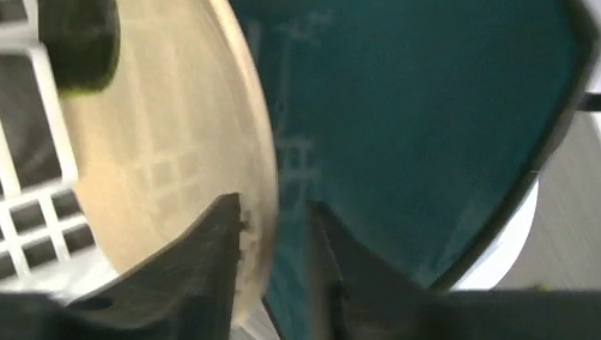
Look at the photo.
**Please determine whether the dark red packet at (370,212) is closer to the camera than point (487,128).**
Not visible

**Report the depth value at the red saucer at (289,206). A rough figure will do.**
Not in frame

**What is the depth value of the dark teal plate at (392,62)? A rough figure will do.**
16 cm

**Can the camera see the upright cream saucer right now?**
Yes

